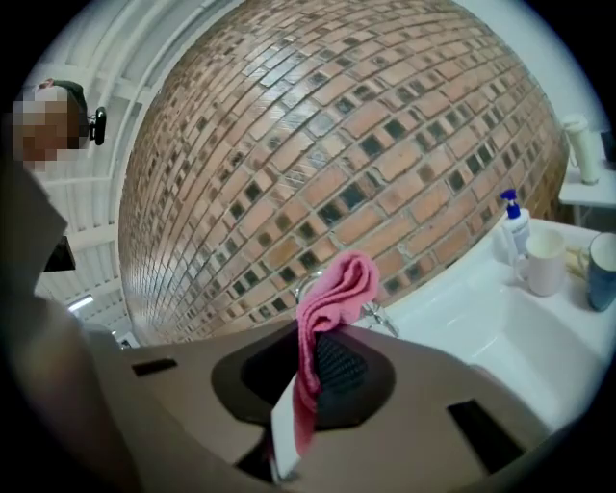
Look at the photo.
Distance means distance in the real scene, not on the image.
Between pixel [272, 174] and pixel [307, 178], the distance is 4 inches.
Measured from the camera, pixel [280, 189] is 14 inches away.
The depth offset of pixel [205, 155] relative to pixel [307, 178] is 2 inches.
Judging by eye, pixel [251, 263] is 17 inches from the camera.
The distance from pixel [280, 189] to pixel [251, 263] is 9 inches.
